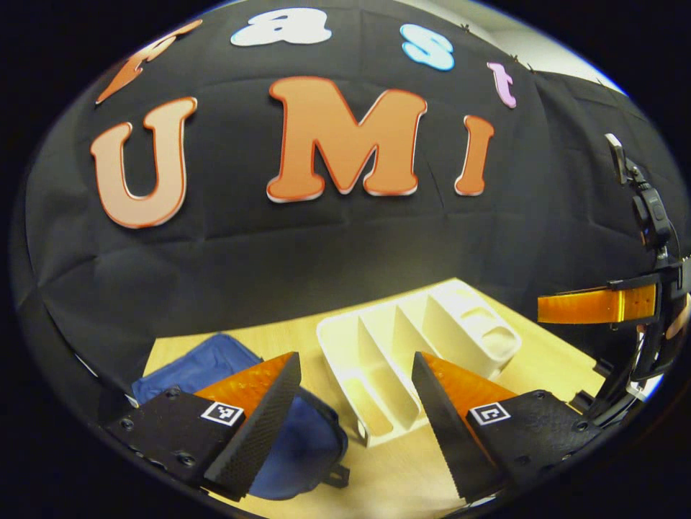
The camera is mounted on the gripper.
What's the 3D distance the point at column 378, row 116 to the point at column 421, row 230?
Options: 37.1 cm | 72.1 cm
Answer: 37.1 cm
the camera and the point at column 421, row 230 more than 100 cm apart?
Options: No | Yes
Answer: No
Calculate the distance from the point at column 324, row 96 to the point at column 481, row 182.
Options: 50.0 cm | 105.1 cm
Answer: 50.0 cm
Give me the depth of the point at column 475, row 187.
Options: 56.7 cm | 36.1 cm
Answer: 56.7 cm
